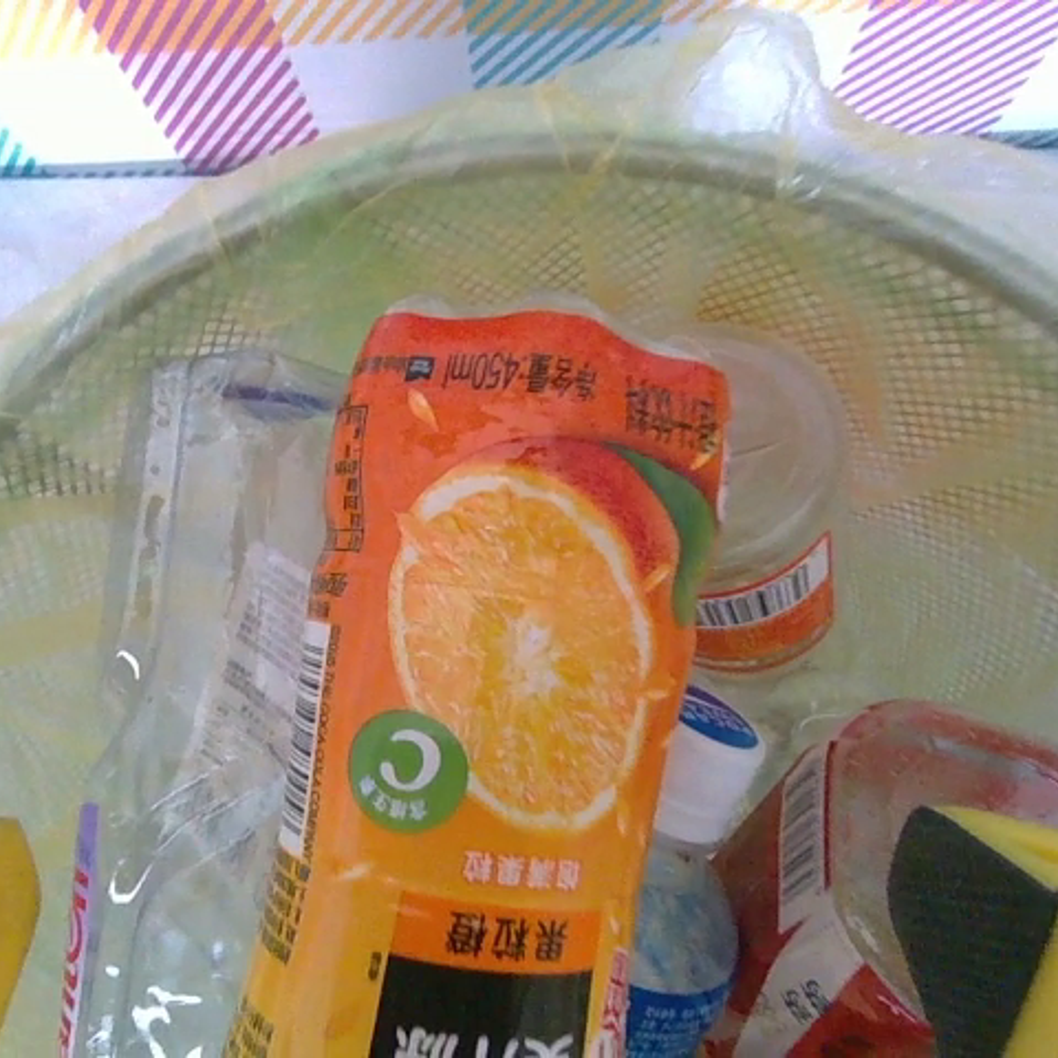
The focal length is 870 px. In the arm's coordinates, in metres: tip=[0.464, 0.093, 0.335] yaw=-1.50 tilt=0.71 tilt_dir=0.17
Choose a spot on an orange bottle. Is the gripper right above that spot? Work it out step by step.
Orange bottle: at (525, 664)
Where the gripper would land: (473, 841)
Gap right in the image ≈ 0.008 m
Gap up in the image ≈ 0.023 m
Image right, in the arm's axes = (cos(yaw), sin(yaw)) = (cos(-1.50), sin(-1.50)) = (0.071, -0.997)
Image up, in the arm's axes = (-sin(yaw), cos(yaw)) = (0.997, 0.071)
Move = gap right × image right + gap up × image up = 0.008 × (0.071, -0.997) + 0.023 × (0.997, 0.071) = (0.023, -0.006) m
Target = tip + move = (0.464, 0.093) + (0.023, -0.006) = (0.487, 0.087) m
Length of the move = √(0.023² + (-0.006)²) = 0.024 m
Lined up (within 0.02 m)? 0.024 ≥ 0.02, so no
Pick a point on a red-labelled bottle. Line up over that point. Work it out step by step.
Red-labelled bottle: at (856, 862)
Where the gripper would land: (473, 841)
Gap right in the image ≈ 0.065 m
Gap up in the image ≈ -0.009 m
Image right, in the arm's axes = (cos(yaw), sin(yaw)) = (cos(-1.50), sin(-1.50)) = (0.071, -0.997)
Image up, in the arm's axes = (-sin(yaw), cos(yaw)) = (0.997, 0.071)
Move = gap right × image right + gap up × image up = 0.065 × (0.071, -0.997) + (-0.009) × (0.997, 0.071) = (-0.004, -0.065) m
Target = tip + move = (0.464, 0.093) + (-0.004, -0.065) = (0.460, 0.028) m
Length of the move = √((-0.004)² + (-0.065)²) = 0.065 m
Lined up before moving (within 0.02 m)? 0.065 ≥ 0.02, so no
